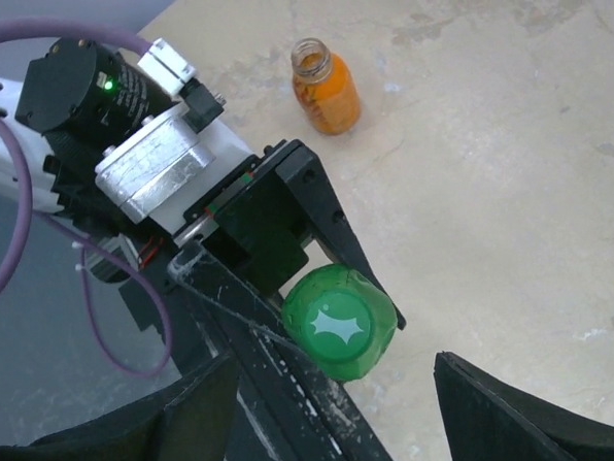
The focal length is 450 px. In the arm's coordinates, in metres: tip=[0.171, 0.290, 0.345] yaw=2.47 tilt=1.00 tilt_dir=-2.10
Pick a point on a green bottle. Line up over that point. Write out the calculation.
Green bottle: at (339, 311)
Where the gripper would land: (410, 365)
Offset right in the picture ≈ -0.004 m
Offset up in the picture ≈ 0.020 m
Picture right, in the arm's axes = (cos(yaw), sin(yaw)) = (cos(2.47), sin(2.47)) = (-0.783, 0.622)
Picture up, in the arm's axes = (-sin(yaw), cos(yaw)) = (-0.622, -0.783)
Move = offset right × picture right + offset up × picture up = -0.004 × (-0.783, 0.622) + 0.020 × (-0.622, -0.783) = (-0.009, -0.018) m
New position = tip + move = (0.171, 0.290) + (-0.009, -0.018) = (0.162, 0.272) m
Length of the move = √((-0.009)² + (-0.018)²) = 0.02012 m
Lined up before moving (within 0.02 m)? 0.02012 ≥ 0.02, so no
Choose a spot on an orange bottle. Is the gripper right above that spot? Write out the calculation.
Orange bottle: at (323, 87)
Where the gripper would land: (410, 365)
Offset right in the picture ≈ -0.066 m
Offset up in the picture ≈ 0.272 m
Picture right, in the arm's axes = (cos(yaw), sin(yaw)) = (cos(2.47), sin(2.47)) = (-0.783, 0.622)
Picture up, in the arm's axes = (-sin(yaw), cos(yaw)) = (-0.622, -0.783)
Move = offset right × picture right + offset up × picture up = -0.066 × (-0.783, 0.622) + 0.272 × (-0.622, -0.783) = (-0.118, -0.254) m
New position = tip + move = (0.171, 0.290) + (-0.118, -0.254) = (0.053, 0.036) m
Length of the move = √((-0.118)² + (-0.254)²) = 0.280 m
Lined up (within 0.02 m)? 0.280 ≥ 0.02, so no
